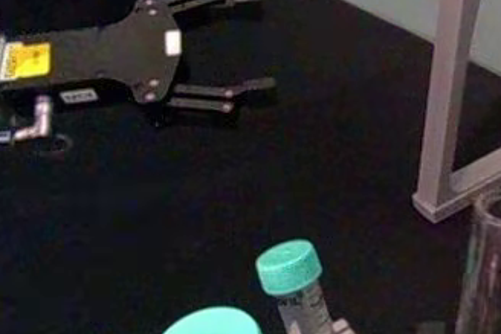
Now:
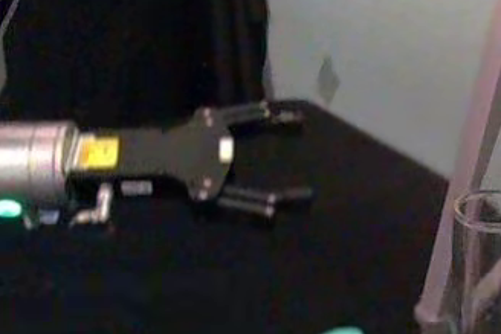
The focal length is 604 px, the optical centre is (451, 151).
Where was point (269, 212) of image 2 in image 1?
[227, 109]
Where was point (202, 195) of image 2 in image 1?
[149, 98]
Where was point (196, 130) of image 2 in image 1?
[137, 24]
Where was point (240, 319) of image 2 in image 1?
[229, 222]
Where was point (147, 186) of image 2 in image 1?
[90, 93]
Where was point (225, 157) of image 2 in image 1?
[172, 52]
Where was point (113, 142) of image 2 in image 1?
[44, 47]
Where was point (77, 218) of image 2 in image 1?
[15, 136]
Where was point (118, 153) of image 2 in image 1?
[50, 59]
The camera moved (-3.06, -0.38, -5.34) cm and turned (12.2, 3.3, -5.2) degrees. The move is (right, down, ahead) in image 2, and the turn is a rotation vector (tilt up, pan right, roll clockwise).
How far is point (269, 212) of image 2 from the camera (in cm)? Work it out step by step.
Match in image 1: (227, 109)
Lens distortion: small
Corrected for the turn = (227, 109) rotated by (-12.2, -3.3, 5.2) degrees = (184, 216)
Shift in x = 184 − 269 = -85 px
Pixels from centre = 184 − 451 = -267 px
Depth = (focal length × move right − pixels from centre × move ahead) / shift = (604 × (-3.06) − (-267) × (-5.34)) / (-85) = (-1848.24 − 1425.78) / (-85) = -3274.02 / (-85) = 38.5 cm
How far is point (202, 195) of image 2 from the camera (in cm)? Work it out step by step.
Match in image 1: (149, 98)
Lens distortion: small
Corrected for the turn = (149, 98) rotated by (-12.2, -3.3, 5.2) degrees = (105, 198)
Shift in x = 105 − 202 = -97 px
Pixels from centre = 105 − 451 = -346 px
Depth = (focal length × move right − pixels from centre × move ahead) / shift = (604 × (-3.06) − (-346) × (-5.34)) / (-97) = (-1848.24 − 1847.64) / (-97) = -3695.88 / (-97) = 38.1 cm
